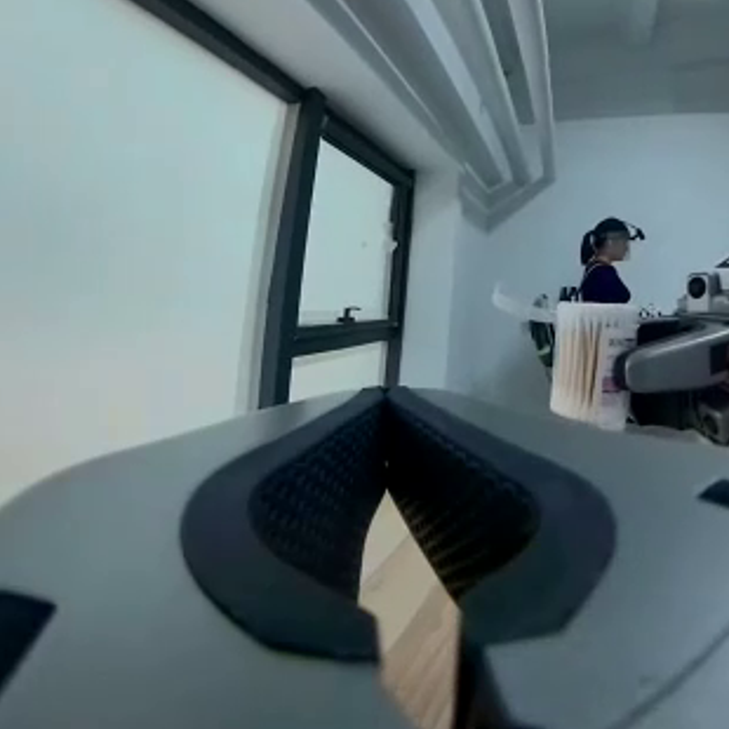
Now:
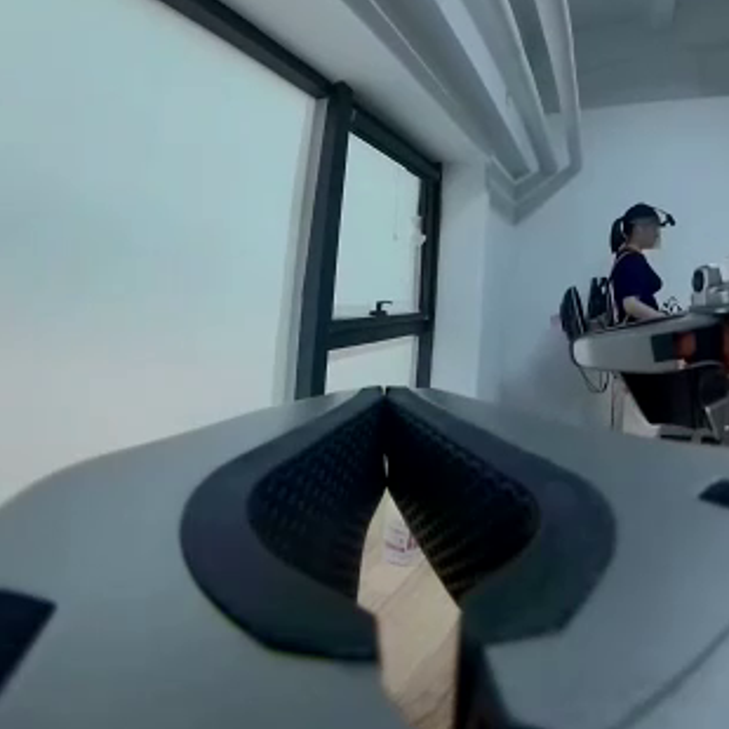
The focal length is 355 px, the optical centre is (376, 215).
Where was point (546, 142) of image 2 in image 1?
[520, 153]
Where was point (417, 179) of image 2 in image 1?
[389, 186]
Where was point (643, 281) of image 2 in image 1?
[613, 291]
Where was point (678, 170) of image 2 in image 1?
[650, 185]
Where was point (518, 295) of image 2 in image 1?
[488, 302]
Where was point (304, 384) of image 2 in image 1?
[268, 391]
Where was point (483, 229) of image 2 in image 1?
[454, 237]
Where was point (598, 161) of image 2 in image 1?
[571, 173]
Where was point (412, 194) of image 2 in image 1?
[384, 200]
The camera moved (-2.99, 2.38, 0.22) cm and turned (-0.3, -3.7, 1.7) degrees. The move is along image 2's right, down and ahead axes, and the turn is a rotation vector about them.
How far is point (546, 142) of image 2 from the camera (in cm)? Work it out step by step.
Same point in image 1: (520, 153)
Lens distortion: too large to triangulate
Estimated depth ≈ 213.1 cm
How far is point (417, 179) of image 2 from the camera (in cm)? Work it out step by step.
Same point in image 1: (389, 186)
Lens distortion: small
Corrected for the turn = (389, 186) rotated by (0.3, 3.7, -1.7) degrees = (411, 183)
Shift in x = 411 - 417 = -6 px, too small to triangulate
Estimated depth ≈ 196.8 cm
